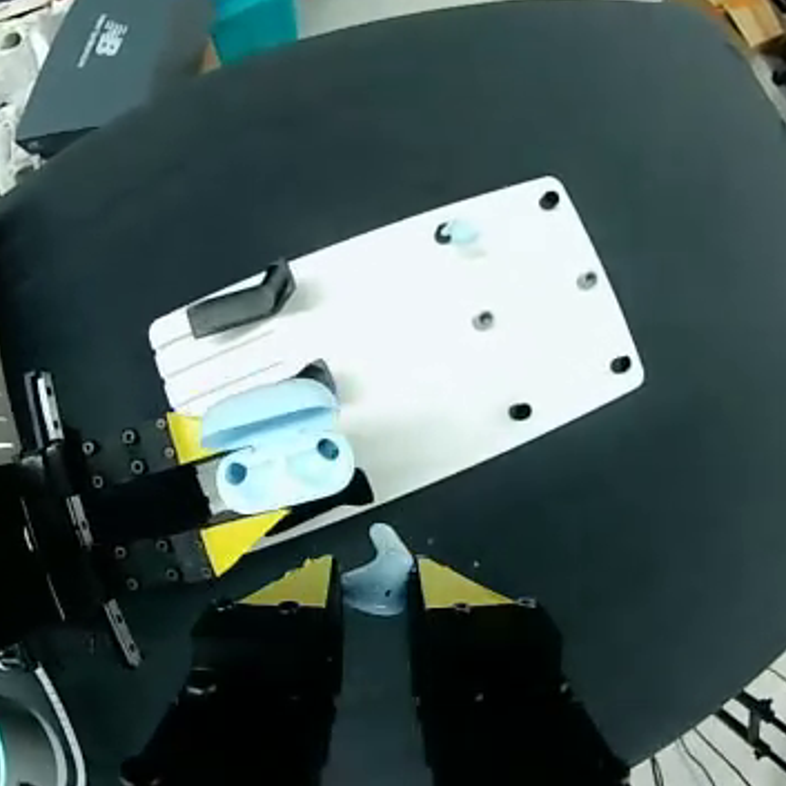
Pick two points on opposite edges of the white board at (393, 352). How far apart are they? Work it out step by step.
Real size: about 15.8 cm
Opposite edges: (349, 241), (443, 477)
Apparent size = sqrt((443 - 349)^2 + (477 - 241)^2) = 254 px
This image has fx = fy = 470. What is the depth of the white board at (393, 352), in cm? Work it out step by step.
Distance from the camera = focal length * real size / apparent size = 470 * 15.8 / 254 = 29.2 cm
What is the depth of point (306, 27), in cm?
110.5
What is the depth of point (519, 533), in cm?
28.6
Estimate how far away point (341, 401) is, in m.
0.280
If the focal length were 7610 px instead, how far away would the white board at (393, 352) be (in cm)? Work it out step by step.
Distance from the camera = focal length * real size / apparent size = 7610 * 15.8 / 254 = 473.4 cm
